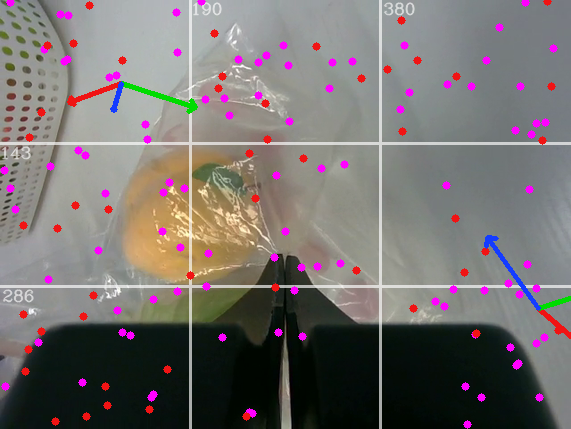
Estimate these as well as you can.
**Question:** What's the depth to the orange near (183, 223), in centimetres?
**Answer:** About 17.3 centimetres from the camera.

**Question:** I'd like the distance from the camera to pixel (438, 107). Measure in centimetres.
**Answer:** Estimated at 15.8 centimetres.

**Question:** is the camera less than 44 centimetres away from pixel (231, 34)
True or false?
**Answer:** True.

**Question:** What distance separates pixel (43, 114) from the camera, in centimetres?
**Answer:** Around 32.0 centimetres.

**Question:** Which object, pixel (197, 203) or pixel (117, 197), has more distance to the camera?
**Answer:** pixel (117, 197)

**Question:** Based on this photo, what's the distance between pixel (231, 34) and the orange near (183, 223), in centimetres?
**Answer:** Approximately 12.5 centimetres.

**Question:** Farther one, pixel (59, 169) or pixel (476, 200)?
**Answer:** Pixel (59, 169) is deeper.

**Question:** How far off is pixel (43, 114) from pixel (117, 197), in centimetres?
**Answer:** It's about 10.3 centimetres.

